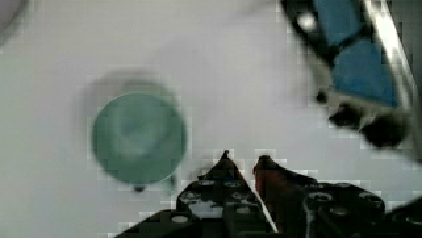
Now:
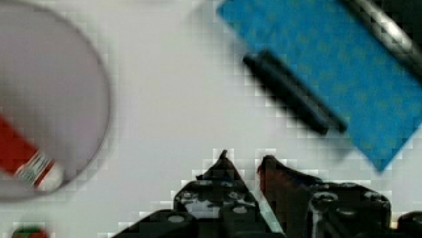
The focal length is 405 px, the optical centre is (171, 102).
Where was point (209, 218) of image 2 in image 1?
on the gripper
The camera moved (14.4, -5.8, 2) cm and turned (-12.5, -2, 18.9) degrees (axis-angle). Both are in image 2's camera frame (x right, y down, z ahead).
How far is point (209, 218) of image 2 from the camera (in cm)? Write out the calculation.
In image 1: it moves with the camera, so can't triangulate
Depth ≈ 10.7 cm
